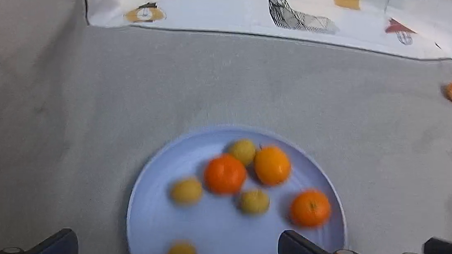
Question: I'm curious how wide the tomato at (224, 173) is. (in centimeters) Return JSON.
Answer: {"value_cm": 3.6}

Question: What's the as-the-crow-flies distance from the stray fruit at (254, 201) to the tomato at (224, 173)? (in centimeters) Return JSON.
Answer: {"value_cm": 3.7}

Question: If I'm looking through this camera, how far away is the stray fruit at (254, 201)? (in centimeters) Return JSON.
Answer: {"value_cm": 26.5}

